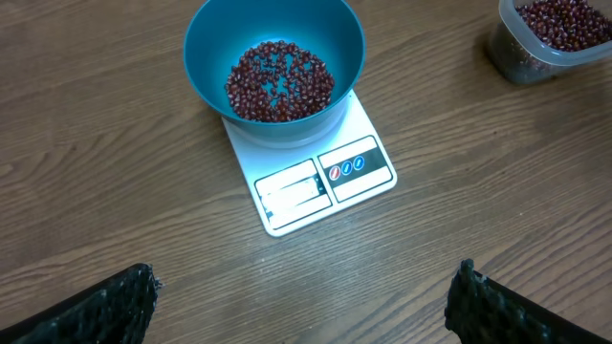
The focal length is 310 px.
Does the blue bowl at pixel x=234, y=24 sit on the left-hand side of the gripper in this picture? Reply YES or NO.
YES.

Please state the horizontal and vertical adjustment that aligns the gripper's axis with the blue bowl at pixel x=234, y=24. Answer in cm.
7.7 centimetres to the left; 6.9 centimetres up.

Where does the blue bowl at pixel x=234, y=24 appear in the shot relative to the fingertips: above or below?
Above.

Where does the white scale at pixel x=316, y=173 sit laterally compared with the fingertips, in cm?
1.0 centimetres to the right.

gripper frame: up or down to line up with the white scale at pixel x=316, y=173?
Down.

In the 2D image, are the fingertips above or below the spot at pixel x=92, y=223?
Below.

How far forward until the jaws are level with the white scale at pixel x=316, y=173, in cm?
Approx. 22.6 centimetres.

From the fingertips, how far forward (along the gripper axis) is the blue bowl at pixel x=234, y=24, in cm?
Approx. 29.5 centimetres.

